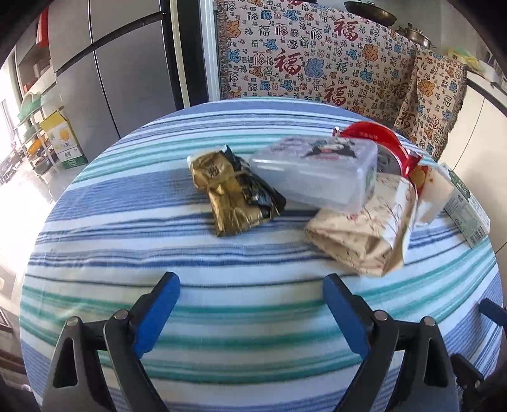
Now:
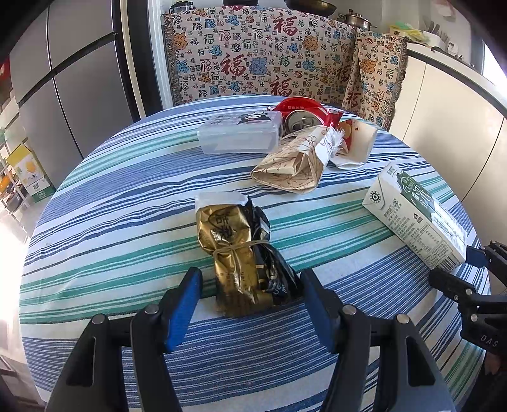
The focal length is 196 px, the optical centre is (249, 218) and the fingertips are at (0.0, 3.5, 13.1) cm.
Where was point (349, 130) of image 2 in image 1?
[423, 178]
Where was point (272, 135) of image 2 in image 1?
[355, 184]
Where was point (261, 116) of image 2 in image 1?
[342, 148]
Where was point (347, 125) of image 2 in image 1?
[421, 172]
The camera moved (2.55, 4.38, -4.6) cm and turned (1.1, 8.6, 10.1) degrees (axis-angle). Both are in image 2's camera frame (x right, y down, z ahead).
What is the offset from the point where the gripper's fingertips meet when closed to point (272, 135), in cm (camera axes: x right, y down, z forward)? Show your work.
Match in image 1: (355, 184)
Lens distortion: too large to triangulate
Depth ≈ 18.7 cm
Right of the camera ≈ 2.3 cm
Down from the camera ≈ -8.6 cm
From the fingertips = (right, down, depth) - fingertips = (2.3, -8.6, 18.7) - (0.0, 3.5, 13.1) = (2.3, -12.1, 5.6) cm
If I closed now, would that point be between the fingertips? no
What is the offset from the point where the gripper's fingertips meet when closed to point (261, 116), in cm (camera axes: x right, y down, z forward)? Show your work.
Match in image 1: (342, 148)
Lens distortion: too large to triangulate
Depth ≈ 20.2 cm
Right of the camera ≈ 1.3 cm
Down from the camera ≈ -11.7 cm
From the fingertips = (right, down, depth) - fingertips = (1.3, -11.7, 20.2) - (0.0, 3.5, 13.1) = (1.3, -15.2, 7.1) cm
If I closed now, would that point be between the fingertips? no
